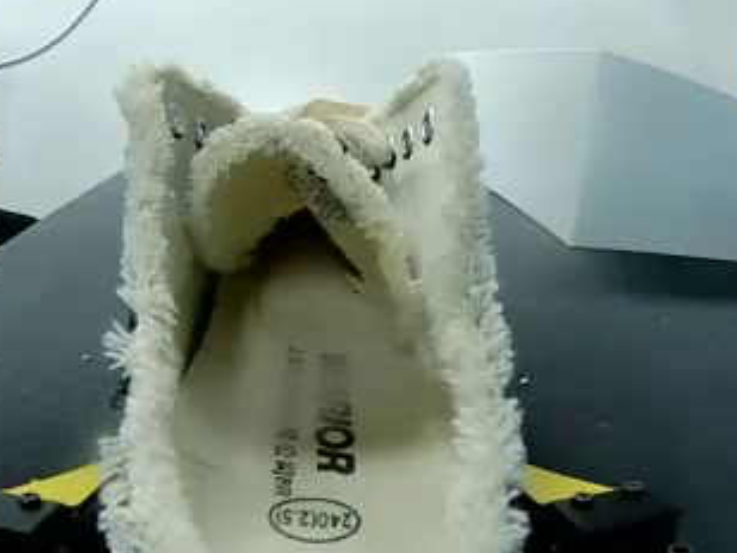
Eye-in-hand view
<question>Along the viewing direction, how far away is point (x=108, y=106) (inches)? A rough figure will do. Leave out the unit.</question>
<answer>56</answer>
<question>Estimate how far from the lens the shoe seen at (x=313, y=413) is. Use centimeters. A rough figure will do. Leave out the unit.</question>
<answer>12</answer>
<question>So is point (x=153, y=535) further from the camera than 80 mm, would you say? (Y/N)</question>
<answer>N</answer>
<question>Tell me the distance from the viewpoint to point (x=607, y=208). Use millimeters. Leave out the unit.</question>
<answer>335</answer>
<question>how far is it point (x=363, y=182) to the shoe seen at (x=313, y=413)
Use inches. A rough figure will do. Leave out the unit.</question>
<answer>2</answer>
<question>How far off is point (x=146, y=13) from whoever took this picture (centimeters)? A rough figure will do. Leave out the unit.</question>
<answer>131</answer>
